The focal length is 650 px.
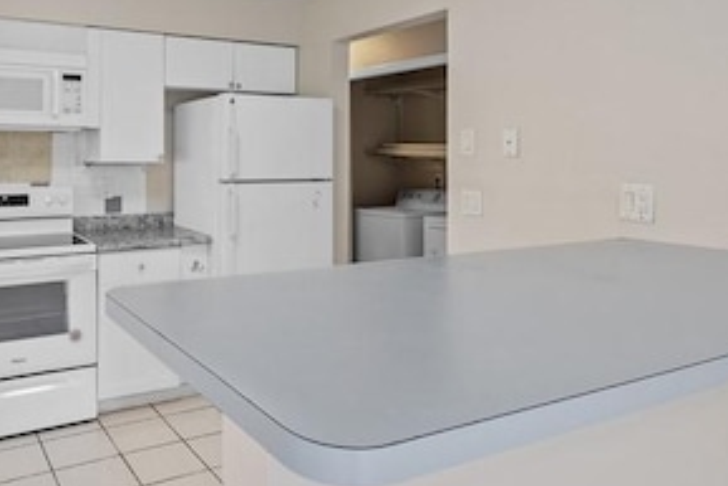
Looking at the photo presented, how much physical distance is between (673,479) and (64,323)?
8.47 ft

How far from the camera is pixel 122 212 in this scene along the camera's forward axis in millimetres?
3763

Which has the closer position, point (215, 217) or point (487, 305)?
point (487, 305)

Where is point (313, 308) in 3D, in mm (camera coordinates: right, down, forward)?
(-109, 119, 1268)

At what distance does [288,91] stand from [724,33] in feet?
8.29

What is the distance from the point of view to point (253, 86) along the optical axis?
393 cm

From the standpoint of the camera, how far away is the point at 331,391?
86 cm

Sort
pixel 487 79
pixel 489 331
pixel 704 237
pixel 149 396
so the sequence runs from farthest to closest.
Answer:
pixel 149 396 → pixel 487 79 → pixel 704 237 → pixel 489 331

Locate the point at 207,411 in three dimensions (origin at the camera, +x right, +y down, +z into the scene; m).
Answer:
(-0.86, 0.88, 3.48)

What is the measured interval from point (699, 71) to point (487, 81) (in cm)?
87

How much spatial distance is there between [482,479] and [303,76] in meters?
3.29

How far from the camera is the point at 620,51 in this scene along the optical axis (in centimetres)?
244

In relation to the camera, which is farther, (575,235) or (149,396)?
(149,396)

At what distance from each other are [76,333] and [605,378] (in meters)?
2.78

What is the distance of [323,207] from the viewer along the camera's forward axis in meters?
3.96

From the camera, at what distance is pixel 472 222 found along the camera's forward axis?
3060 millimetres

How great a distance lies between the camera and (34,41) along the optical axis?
122 inches

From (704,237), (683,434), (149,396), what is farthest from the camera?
(149,396)

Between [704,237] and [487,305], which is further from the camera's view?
[704,237]

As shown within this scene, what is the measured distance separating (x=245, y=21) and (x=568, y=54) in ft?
6.96

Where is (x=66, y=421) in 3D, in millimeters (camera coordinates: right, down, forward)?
(-1498, 884, 3120)

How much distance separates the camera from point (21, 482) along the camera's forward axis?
260 cm

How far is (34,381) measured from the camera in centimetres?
301
